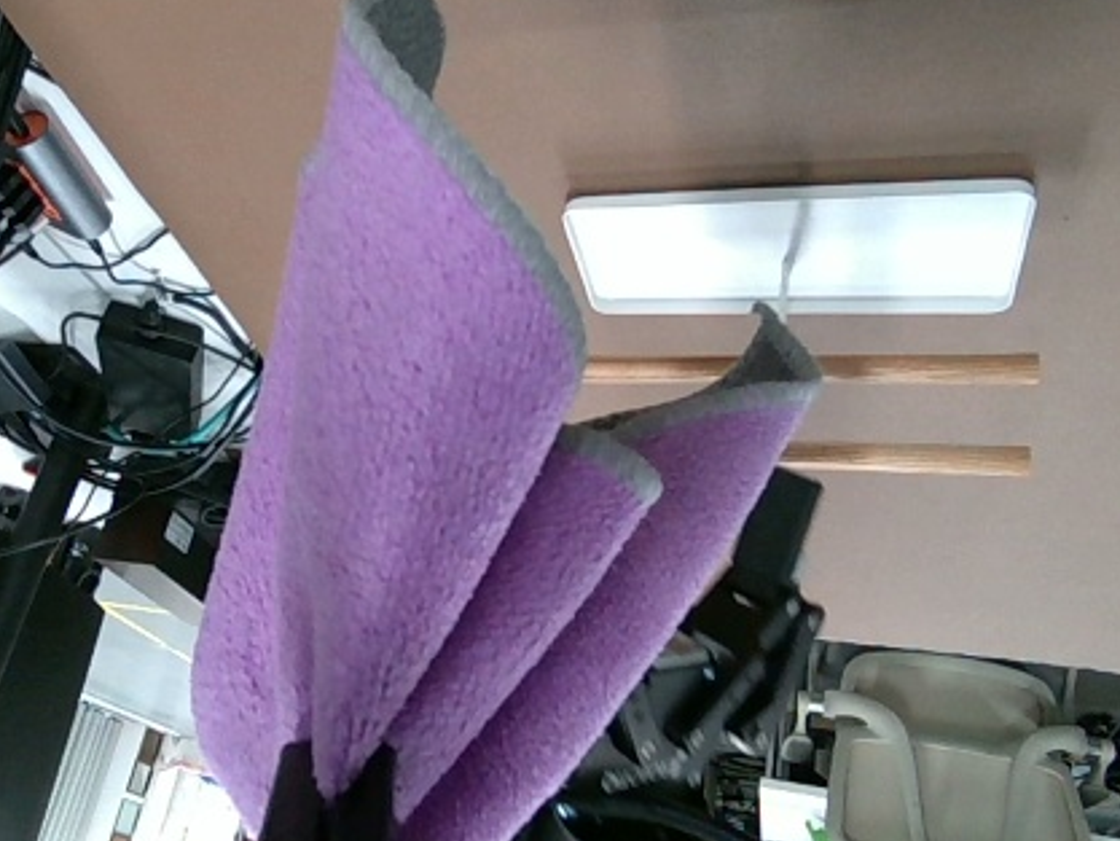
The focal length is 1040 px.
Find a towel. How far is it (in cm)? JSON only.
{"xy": [452, 570], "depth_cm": 15.0}
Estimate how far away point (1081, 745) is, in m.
1.868
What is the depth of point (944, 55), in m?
0.450
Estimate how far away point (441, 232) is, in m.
0.144
